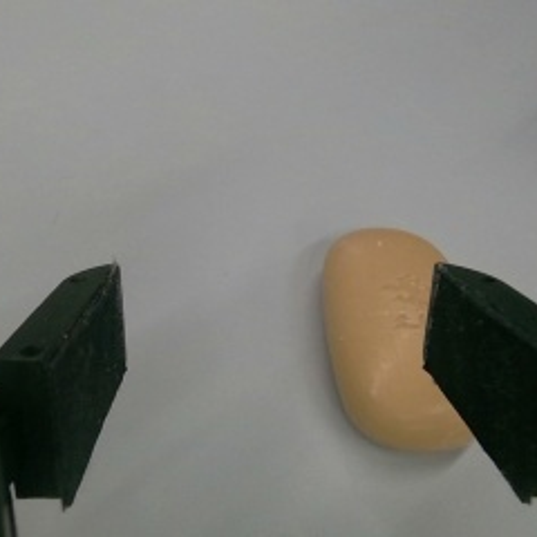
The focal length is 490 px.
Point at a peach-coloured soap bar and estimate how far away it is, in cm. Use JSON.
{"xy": [381, 260], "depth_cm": 19.0}
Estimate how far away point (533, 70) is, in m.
0.322
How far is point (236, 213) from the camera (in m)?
0.229
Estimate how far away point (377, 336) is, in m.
0.168
